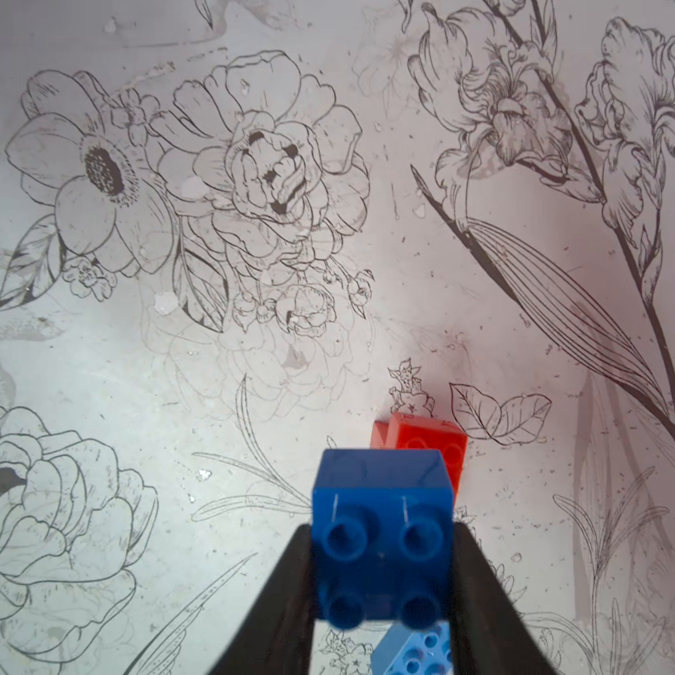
Q1. Determine the physical width of the square blue brick near [384, 493]. In centimetres, please.
A1. 3.0 centimetres

Q2. Of the square blue brick near [384, 493] and the short blue brick near [410, 652], which has the smaller depth?
A2. the square blue brick

Q3. So how far is the square blue brick near [384, 493] from the short blue brick near [410, 652] in centimetres?
A3. 18.0 centimetres

